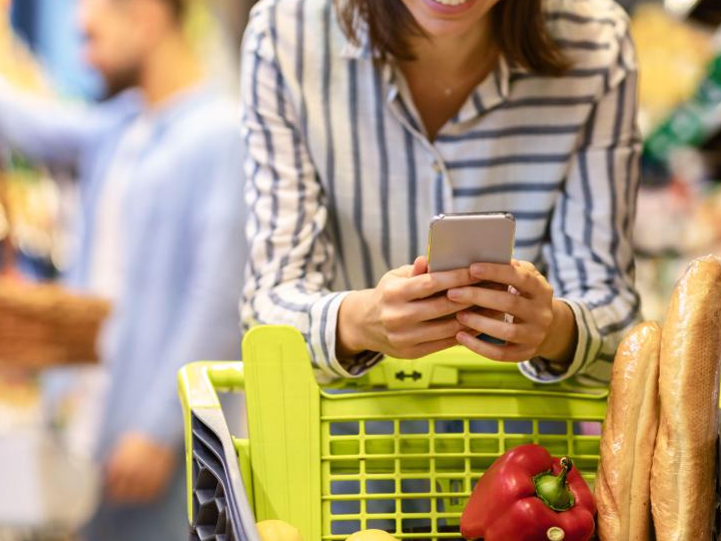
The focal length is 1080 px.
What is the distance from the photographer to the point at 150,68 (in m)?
4.55

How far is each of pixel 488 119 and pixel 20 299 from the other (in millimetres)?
1441

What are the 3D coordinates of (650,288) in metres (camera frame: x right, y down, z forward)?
(1.25, 0.08, 4.69)

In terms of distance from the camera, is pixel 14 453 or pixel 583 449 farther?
pixel 14 453

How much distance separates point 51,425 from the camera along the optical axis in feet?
15.0

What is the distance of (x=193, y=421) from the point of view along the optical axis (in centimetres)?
112

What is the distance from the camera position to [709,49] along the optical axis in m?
4.53

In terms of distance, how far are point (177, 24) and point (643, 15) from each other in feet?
6.63

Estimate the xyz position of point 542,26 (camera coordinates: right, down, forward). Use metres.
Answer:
(0.24, -0.32, 1.44)

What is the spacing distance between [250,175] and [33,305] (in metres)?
1.26

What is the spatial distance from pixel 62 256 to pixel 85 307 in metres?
2.50

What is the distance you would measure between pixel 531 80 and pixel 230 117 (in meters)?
2.77

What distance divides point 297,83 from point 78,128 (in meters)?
3.28

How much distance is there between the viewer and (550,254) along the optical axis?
58.7 inches

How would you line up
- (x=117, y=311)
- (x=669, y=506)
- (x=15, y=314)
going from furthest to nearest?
(x=117, y=311) > (x=15, y=314) > (x=669, y=506)

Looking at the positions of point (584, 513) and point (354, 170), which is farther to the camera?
point (354, 170)

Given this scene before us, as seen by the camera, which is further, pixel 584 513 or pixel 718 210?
pixel 718 210

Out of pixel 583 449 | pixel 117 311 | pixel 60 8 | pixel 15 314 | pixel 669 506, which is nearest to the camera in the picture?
pixel 669 506

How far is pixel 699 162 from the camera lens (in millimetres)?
4830

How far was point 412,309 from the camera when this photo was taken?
1.12 m

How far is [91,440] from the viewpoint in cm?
447

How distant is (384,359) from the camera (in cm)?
130

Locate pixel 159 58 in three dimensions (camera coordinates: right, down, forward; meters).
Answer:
(-0.85, -0.89, 4.55)
